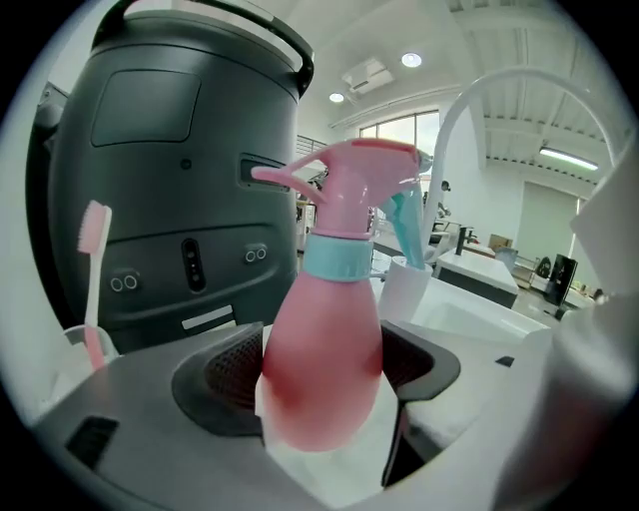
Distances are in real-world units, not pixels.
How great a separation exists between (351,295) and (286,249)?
0.310m

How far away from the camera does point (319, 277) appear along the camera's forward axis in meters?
0.078

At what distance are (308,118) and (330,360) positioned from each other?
24.118 ft

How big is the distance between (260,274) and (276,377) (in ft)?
0.845

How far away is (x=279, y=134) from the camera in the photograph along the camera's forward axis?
0.268 metres

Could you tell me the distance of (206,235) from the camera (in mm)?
213

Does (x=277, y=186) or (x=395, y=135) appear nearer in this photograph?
(x=277, y=186)

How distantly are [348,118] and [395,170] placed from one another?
290.28 inches

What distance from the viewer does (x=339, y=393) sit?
7.1 centimetres

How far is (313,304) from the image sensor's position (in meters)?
0.076

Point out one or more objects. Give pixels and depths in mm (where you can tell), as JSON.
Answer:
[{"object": "white cup", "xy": [403, 288], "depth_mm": 175}, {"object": "pink pear-shaped plastic spray bottle", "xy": [321, 340], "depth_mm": 72}, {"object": "large dark grey plastic machine", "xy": [170, 169]}, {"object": "pink toothbrush", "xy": [94, 279]}]

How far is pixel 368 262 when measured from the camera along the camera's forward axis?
8.2 centimetres

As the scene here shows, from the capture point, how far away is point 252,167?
0.244 metres

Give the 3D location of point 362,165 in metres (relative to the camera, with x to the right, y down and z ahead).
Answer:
(0.022, -0.046, 0.070)

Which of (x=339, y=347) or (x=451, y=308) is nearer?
(x=339, y=347)

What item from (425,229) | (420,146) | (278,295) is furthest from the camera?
(420,146)

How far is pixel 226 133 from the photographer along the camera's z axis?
0.610 feet

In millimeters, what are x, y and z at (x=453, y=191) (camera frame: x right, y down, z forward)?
(3665, -1721, 3172)
